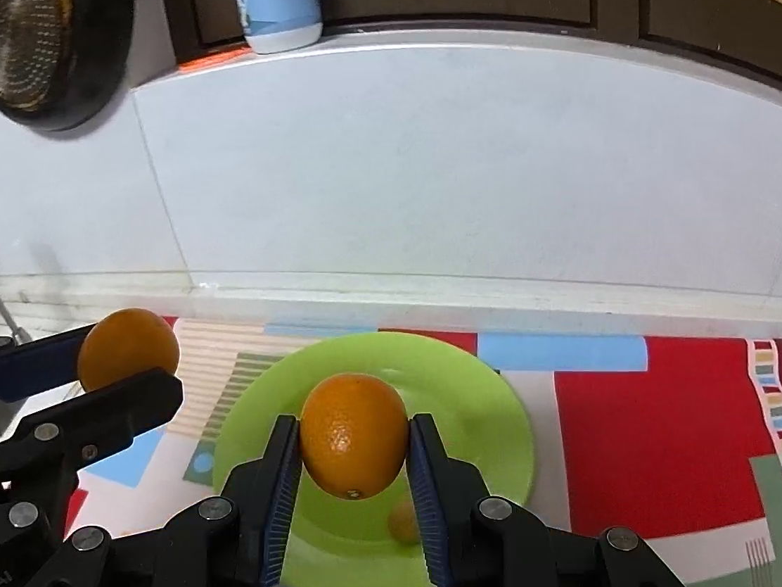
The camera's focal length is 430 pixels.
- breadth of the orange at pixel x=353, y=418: 2.8 cm
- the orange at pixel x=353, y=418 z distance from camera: 10.6 cm
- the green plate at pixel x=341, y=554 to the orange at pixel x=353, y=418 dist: 17.2 cm
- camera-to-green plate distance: 23.0 cm
